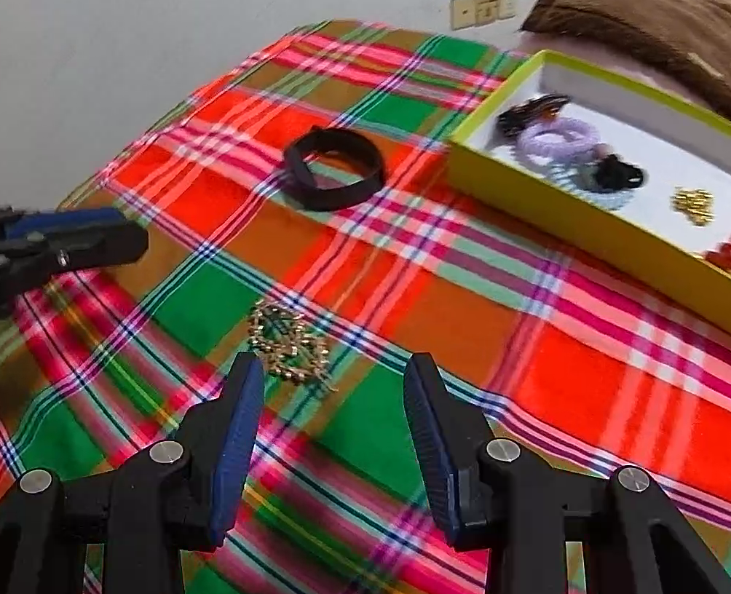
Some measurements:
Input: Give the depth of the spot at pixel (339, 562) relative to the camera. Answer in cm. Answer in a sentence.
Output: The estimated depth of the spot at pixel (339, 562) from the camera is 14.0 cm.
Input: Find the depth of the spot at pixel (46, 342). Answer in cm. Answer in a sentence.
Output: The distance between the lens and the spot at pixel (46, 342) is 20.2 cm.
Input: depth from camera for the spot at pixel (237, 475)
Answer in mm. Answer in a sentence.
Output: The depth of the spot at pixel (237, 475) is 85 mm.
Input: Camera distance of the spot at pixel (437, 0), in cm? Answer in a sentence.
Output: From where the picture was taken, the spot at pixel (437, 0) is about 93.0 cm away.
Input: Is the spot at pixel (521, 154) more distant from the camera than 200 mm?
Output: Yes.
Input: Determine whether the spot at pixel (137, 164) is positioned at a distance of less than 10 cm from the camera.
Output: No.
